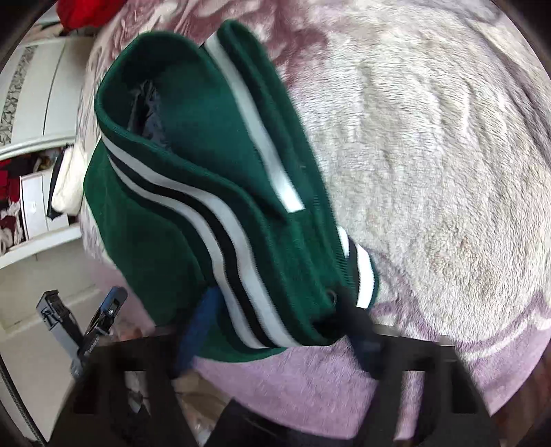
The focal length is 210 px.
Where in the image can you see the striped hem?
(240,274)

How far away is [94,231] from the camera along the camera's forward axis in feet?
1.53

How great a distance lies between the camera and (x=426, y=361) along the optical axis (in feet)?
0.16

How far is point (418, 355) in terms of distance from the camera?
50 millimetres
